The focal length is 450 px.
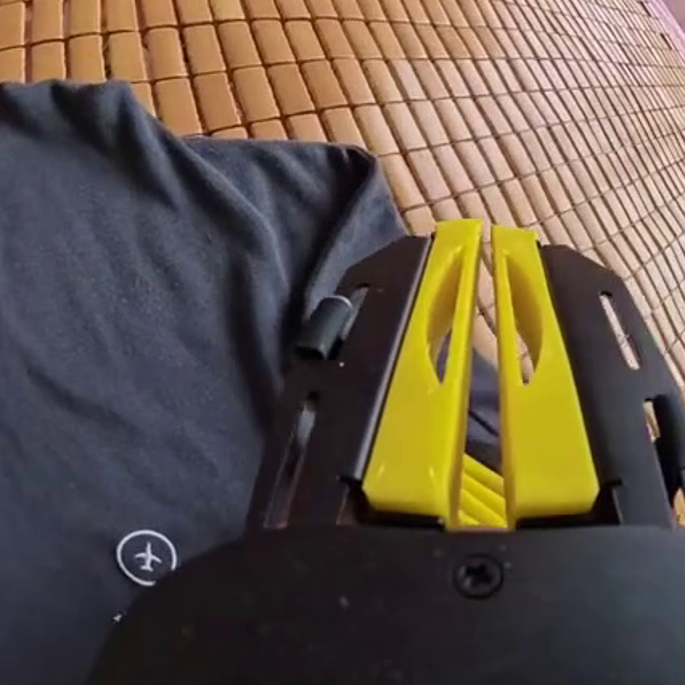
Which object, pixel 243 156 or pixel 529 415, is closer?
pixel 529 415

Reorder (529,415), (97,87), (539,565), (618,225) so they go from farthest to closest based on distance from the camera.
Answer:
1. (618,225)
2. (97,87)
3. (529,415)
4. (539,565)

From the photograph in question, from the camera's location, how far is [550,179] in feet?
1.200

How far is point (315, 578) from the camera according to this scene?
0.059 m

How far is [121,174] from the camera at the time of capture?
0.242 metres

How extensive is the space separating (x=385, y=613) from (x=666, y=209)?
57.0cm

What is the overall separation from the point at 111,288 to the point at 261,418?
10.4cm

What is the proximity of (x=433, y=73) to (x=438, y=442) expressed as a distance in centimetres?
36.7

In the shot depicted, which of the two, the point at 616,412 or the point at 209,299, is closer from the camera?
the point at 616,412

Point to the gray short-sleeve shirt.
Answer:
(41, 335)

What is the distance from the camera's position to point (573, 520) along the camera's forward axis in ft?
0.207

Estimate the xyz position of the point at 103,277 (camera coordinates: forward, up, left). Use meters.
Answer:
(0.235, 0.027, 0.130)

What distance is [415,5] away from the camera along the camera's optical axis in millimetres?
352

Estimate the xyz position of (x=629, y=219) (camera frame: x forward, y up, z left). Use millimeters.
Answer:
(399, 122, -300)

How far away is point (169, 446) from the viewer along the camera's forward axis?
0.780 feet

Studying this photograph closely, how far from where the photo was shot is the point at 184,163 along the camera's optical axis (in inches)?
9.84

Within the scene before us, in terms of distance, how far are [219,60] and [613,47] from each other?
1.958ft

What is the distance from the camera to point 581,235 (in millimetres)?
363
